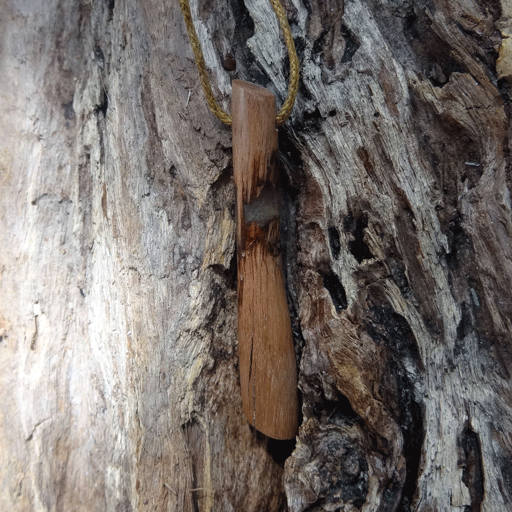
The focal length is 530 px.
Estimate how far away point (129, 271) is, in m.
0.102
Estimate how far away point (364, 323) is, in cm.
9.4
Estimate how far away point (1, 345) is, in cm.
9.7
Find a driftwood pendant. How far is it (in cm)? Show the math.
Pixel: (263, 268)
Edge pixels: (248, 83), (271, 436)
Span in the image = sqrt((271 - 248)**2 + (436 - 83)**2) = 354 px
True span ~ 6.3 cm
Depth = focal length * true span / span in the image = 530 * 6.3 / 354 = 9.4 cm
